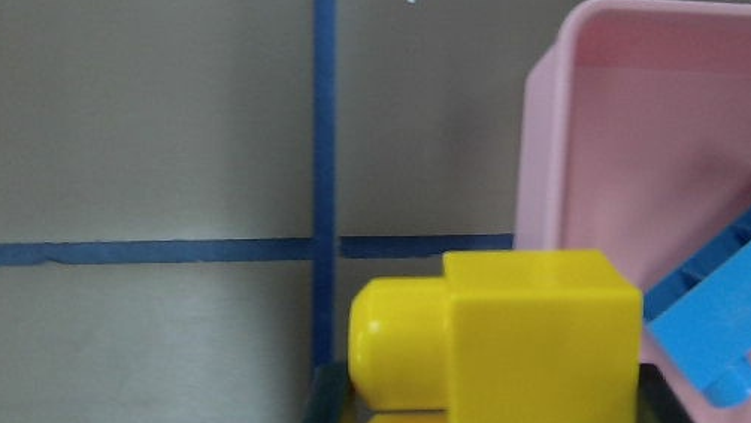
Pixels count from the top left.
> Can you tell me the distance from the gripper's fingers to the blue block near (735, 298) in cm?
The fingertips are 17.4 cm from the blue block near (735, 298).
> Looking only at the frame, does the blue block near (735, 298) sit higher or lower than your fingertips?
The blue block near (735, 298) is higher in the frame.
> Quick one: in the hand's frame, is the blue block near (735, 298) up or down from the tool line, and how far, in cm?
The TCP, moving up or down in the gripper's own frame to center on the blue block near (735, 298), needs to go 2.3 cm down.
